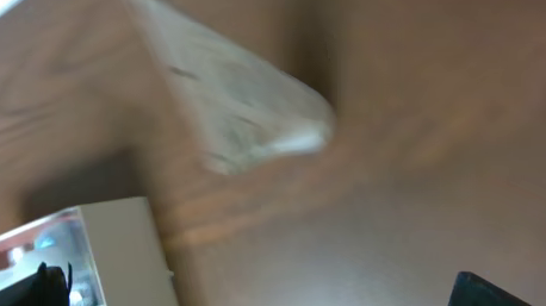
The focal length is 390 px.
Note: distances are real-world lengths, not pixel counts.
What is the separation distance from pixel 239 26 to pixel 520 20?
0.729ft

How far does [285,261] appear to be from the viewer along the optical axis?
1.113ft

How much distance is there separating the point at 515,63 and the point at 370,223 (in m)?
0.158

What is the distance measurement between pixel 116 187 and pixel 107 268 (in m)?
0.114

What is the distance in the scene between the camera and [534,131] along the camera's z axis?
28.1 centimetres

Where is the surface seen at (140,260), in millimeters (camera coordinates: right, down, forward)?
(-121, 98, 346)

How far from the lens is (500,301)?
7.9 cm

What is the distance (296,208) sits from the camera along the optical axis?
33.7 centimetres

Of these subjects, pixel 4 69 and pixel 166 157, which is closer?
pixel 166 157

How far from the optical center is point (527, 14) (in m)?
0.283

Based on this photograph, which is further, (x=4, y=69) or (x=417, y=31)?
(x=4, y=69)

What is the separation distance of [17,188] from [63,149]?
88 mm

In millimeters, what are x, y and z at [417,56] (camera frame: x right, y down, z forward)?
(112, -75, 306)

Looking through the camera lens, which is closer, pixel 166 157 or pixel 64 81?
pixel 166 157

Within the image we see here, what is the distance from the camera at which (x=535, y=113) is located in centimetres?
28.0

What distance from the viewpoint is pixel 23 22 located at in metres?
0.447

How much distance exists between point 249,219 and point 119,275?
4.72 inches

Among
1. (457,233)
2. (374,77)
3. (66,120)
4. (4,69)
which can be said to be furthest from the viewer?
(4,69)

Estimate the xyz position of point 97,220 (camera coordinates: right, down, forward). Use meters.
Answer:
(-0.147, 0.057, 0.316)

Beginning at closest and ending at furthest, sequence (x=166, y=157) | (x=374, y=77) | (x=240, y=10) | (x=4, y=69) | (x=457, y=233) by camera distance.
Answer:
1. (x=457, y=233)
2. (x=374, y=77)
3. (x=240, y=10)
4. (x=166, y=157)
5. (x=4, y=69)

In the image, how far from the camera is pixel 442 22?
30.1cm

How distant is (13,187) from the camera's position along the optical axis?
1.475ft

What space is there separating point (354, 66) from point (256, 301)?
0.224 meters
